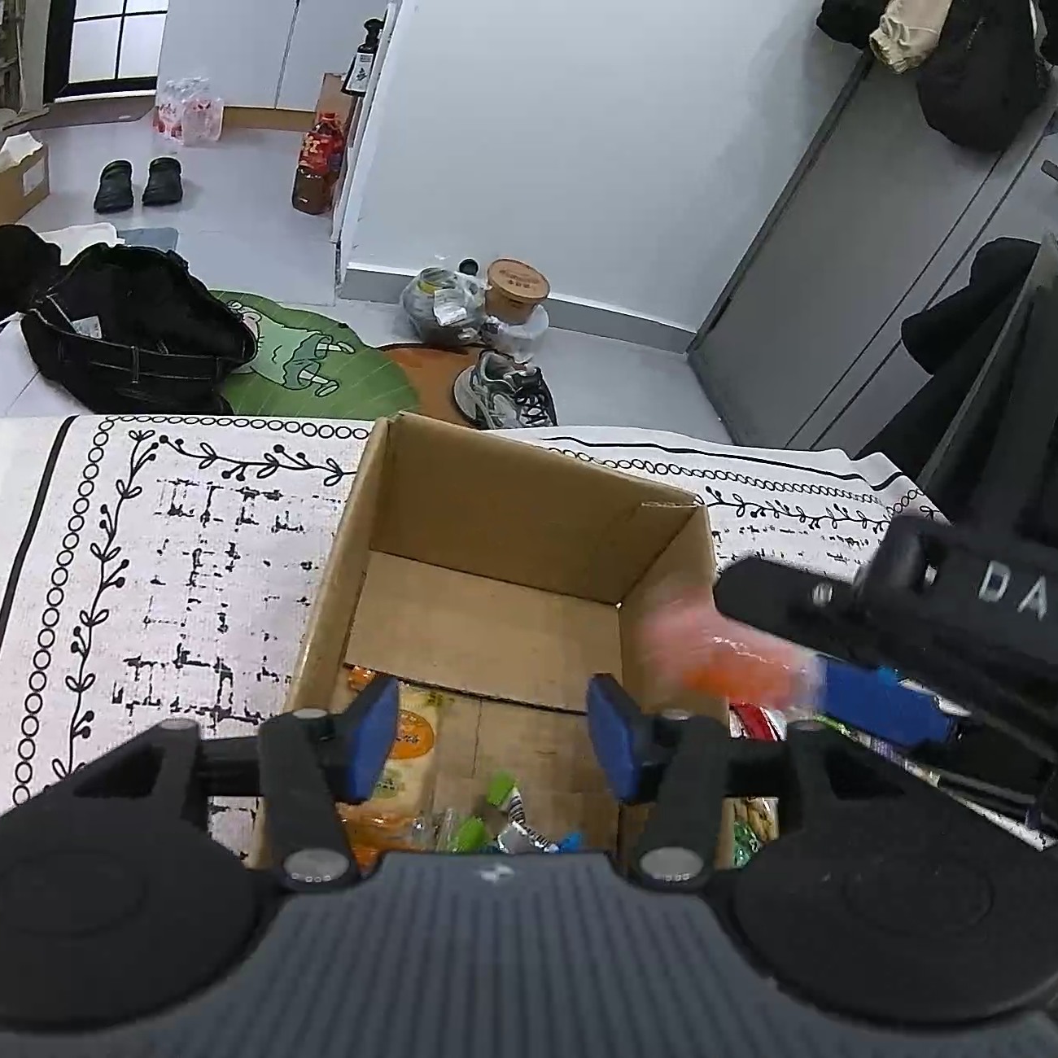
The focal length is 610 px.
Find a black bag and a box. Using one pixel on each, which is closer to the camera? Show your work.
Black bag: at (127, 328), depth ≈ 72.5 cm
Box: at (493, 570), depth ≈ 32.1 cm
Depths: 32.1 < 72.5
Closer to the camera: box
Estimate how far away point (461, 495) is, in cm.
28.4
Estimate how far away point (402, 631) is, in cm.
29.4
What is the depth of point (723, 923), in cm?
5.0
